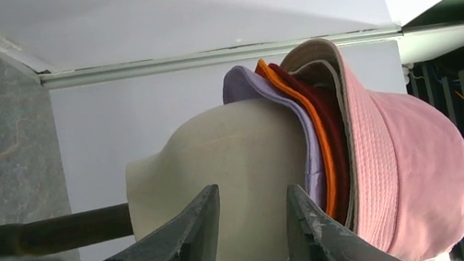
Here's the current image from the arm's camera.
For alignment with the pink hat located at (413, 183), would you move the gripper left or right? right
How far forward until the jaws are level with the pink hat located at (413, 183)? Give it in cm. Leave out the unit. 5.5
